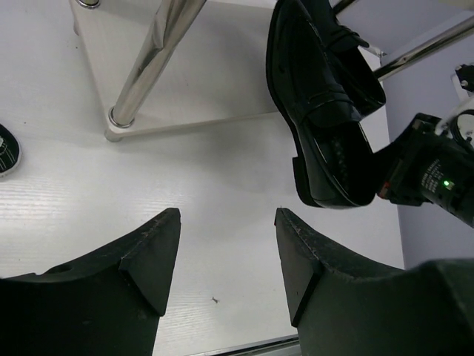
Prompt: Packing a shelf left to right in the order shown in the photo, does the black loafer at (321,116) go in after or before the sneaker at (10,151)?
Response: after

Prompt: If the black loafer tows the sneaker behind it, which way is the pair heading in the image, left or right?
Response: right

